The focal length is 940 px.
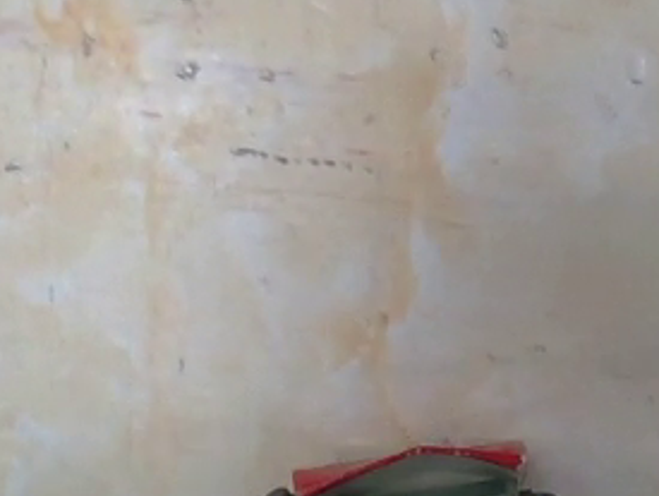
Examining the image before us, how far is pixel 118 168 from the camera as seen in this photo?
15.1cm

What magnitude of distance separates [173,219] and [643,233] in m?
0.07

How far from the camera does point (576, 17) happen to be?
0.479 ft

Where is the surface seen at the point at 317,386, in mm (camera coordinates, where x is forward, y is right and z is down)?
(151, -2, 22)

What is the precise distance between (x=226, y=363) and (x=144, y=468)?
0.87 inches

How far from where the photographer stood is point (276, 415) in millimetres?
151

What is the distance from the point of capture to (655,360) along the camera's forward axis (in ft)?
0.48

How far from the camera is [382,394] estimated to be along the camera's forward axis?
0.15 meters

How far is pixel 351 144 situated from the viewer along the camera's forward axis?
0.15 meters

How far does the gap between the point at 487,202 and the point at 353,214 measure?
2.1 centimetres

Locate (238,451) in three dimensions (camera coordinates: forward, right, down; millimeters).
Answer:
(152, -15, 33)

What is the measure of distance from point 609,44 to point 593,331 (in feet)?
0.15

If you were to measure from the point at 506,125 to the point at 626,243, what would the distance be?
0.087 ft

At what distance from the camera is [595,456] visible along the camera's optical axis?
149 millimetres

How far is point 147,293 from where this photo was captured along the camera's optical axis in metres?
0.15

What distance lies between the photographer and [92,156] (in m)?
0.15

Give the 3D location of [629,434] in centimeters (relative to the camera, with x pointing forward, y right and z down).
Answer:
(14.8, 4.9, 3.0)
